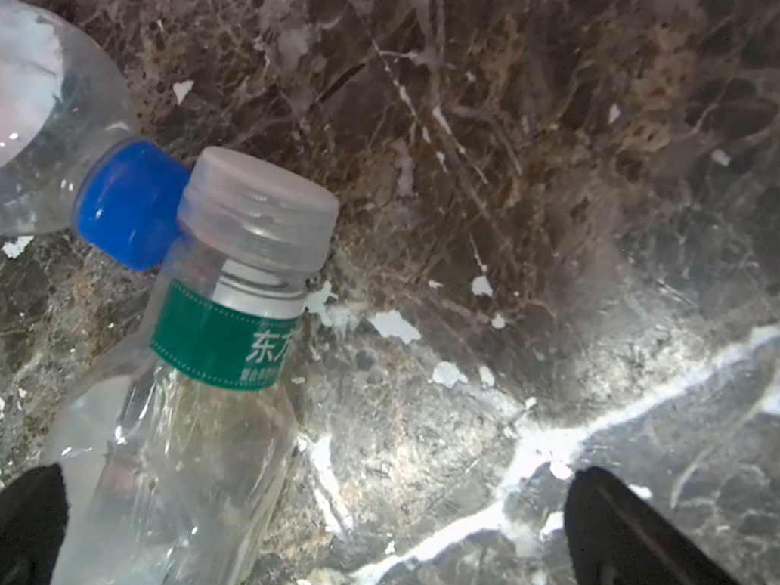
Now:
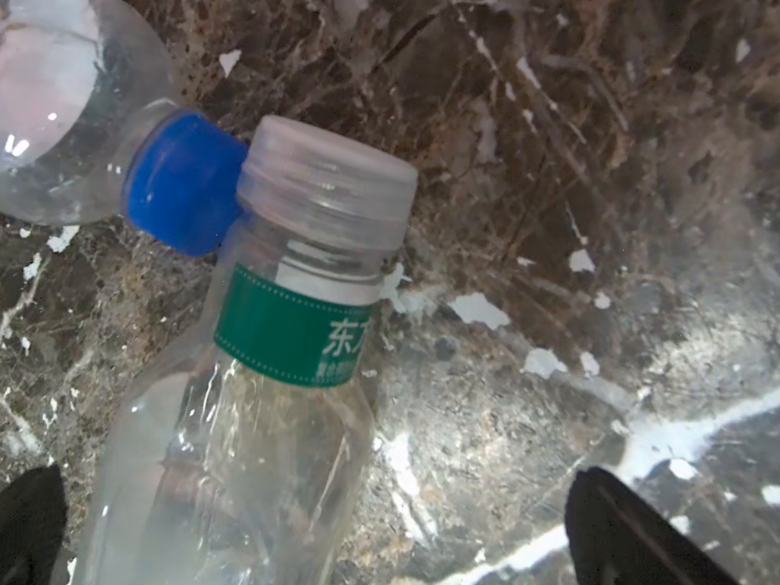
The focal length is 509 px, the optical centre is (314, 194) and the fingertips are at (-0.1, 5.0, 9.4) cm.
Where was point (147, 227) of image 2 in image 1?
[96, 241]
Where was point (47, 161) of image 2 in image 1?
[6, 171]
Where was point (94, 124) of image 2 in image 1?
[51, 141]
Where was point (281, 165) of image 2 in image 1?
[215, 194]
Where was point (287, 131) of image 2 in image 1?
[222, 164]
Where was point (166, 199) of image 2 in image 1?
[113, 217]
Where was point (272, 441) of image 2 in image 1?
[207, 441]
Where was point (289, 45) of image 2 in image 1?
[237, 80]
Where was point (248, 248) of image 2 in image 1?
[184, 265]
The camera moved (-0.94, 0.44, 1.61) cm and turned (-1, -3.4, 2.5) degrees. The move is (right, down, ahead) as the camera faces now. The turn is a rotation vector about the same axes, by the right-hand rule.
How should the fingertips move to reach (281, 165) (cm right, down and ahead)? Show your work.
Match in image 1: (215, 194)
Lens distortion: small
Without the rotation = (215, 194) rotated by (1, 3.4, -2.5) degrees = (246, 189)
Shift in x = 246 - 281 = -35 px
Pixels from centre = 246 - 314 = -68 px
Depth = (focal length * move right - pixels from centre * move ahead) / shift = (509 * (-0.94) - (-68) * 1.61) / (-35) = (-478.46 - (-109.48)) / (-35) = -368.98 / (-35) = 10.5 cm
Right of the camera = (x - centre x) * depth / focal length = (281 - 314) * 10.5 / 509 = -0.7 cm
Down from the camera = (y - centre y) * depth / focal length = (165 - 194) * 10.5 / 509 = -0.6 cm
Offset = (right, down, depth) - fingertips = (-0.7, -0.6, 10.5) - (-0.1, 5.0, 9.4) = (-0.6, -5.6, 1.1) cm
Between the fingers? no
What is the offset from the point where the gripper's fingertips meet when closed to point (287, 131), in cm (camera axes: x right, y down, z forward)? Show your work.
Match in image 1: (222, 164)
Lens distortion: small
Without the rotation = (222, 164) rotated by (1, 3.4, -2.5) degrees = (251, 159)
Shift in x = 251 - 287 = -36 px
Pixels from centre = 251 - 314 = -63 px
Depth = (focal length * move right - pixels from centre * move ahead) / shift = (509 * (-0.94) - (-63) * 1.61) / (-36) = (-478.46 - (-101.43)) / (-36) = -377.03 / (-36) = 10.5 cm
Right of the camera = (x - centre x) * depth / focal length = (287 - 314) * 10.5 / 509 = -0.6 cm
Down from the camera = (y - centre y) * depth / focal length = (131 - 194) * 10.5 / 509 = -1.3 cm
Offset = (right, down, depth) - fingertips = (-0.6, -1.3, 10.5) - (-0.1, 5.0, 9.4) = (-0.5, -6.3, 1.1) cm
Between the fingers? no
